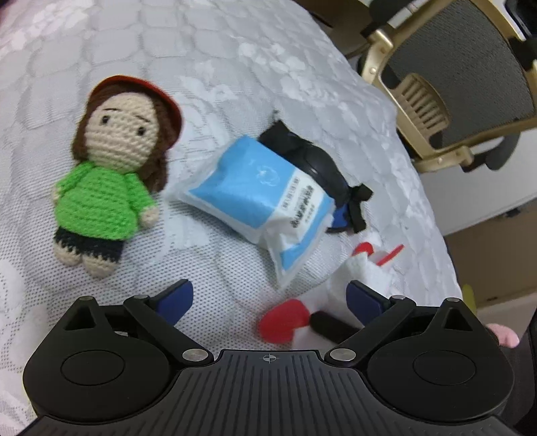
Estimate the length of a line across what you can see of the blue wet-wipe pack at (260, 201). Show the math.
Physical span ≈ 11.0 cm
Edges: (213, 161), (315, 248)
Span in the image = √((315 − 213)² + (248 − 161)²) = 134 px
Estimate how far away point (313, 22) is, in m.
0.502
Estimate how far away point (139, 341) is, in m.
0.062
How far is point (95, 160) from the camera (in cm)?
13.0
